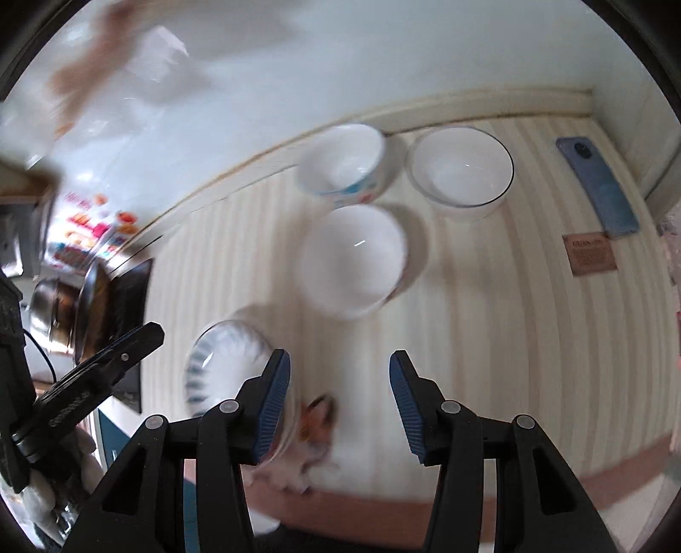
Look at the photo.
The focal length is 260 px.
- foreground pick, point (225, 388) vs the dark-rimmed white bowl at (461, 170): The dark-rimmed white bowl at (461, 170).
- Euclidean the dark-rimmed white bowl at (461, 170)–the plain white bowl at (352, 260): 183 millimeters.
- distance from camera to point (319, 346): 304 millimeters.
- range point (206, 126) to point (225, 388): 390 millimeters.
- spatial distance point (211, 100) to point (319, 346): 362 millimeters.
